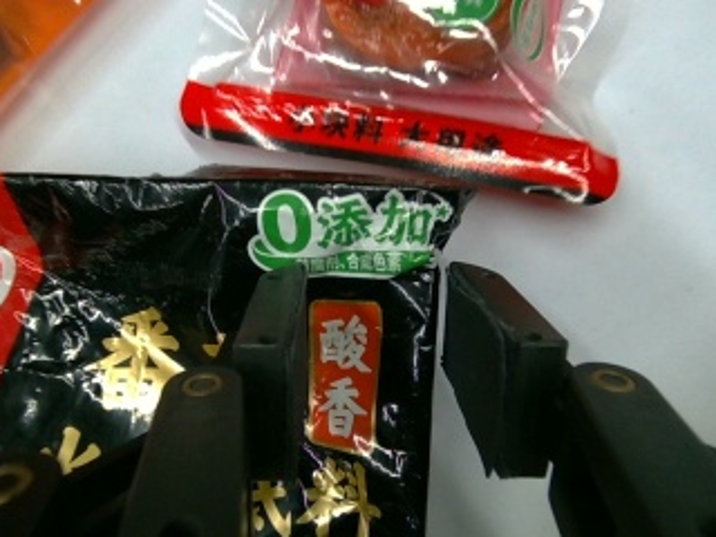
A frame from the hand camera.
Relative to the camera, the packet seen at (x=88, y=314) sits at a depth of 4.4 in.
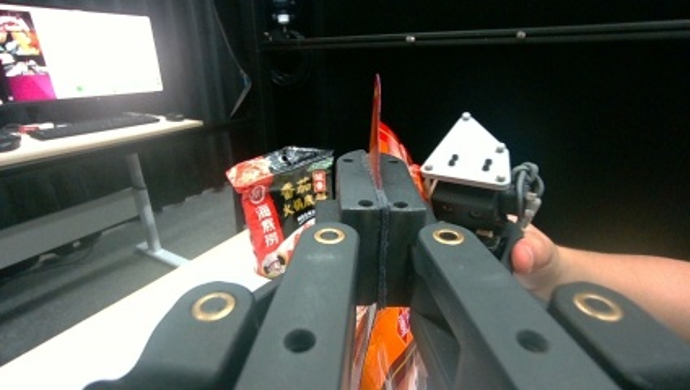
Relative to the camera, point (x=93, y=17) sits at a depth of 58.4 in.
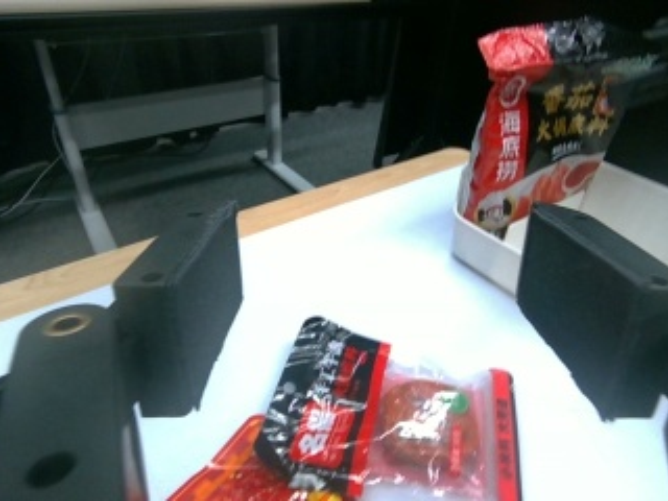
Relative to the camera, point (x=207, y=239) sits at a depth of 3.5 in.
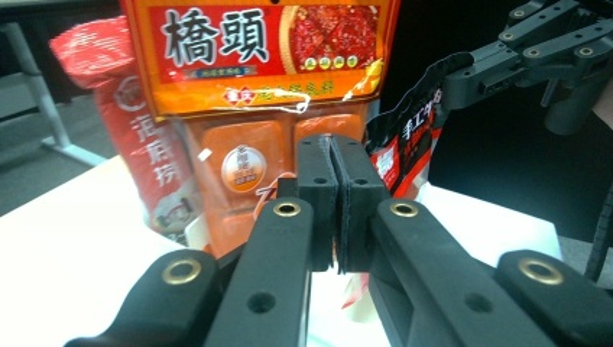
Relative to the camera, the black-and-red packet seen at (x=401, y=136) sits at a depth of 6.7 in.
